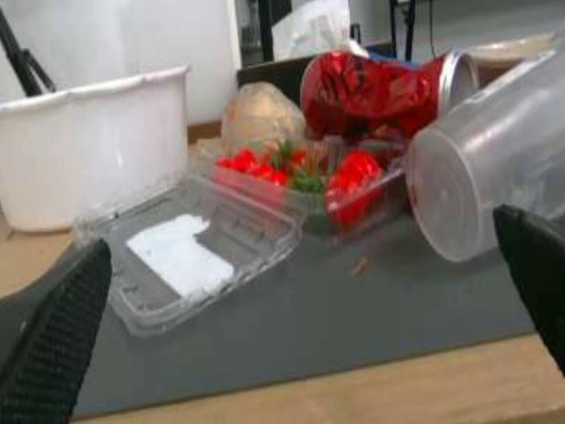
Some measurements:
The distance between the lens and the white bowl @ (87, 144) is 392mm.
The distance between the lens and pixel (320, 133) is 395mm.
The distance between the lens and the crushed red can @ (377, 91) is 349mm.
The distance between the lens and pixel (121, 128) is 403mm.
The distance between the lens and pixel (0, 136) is 385mm.
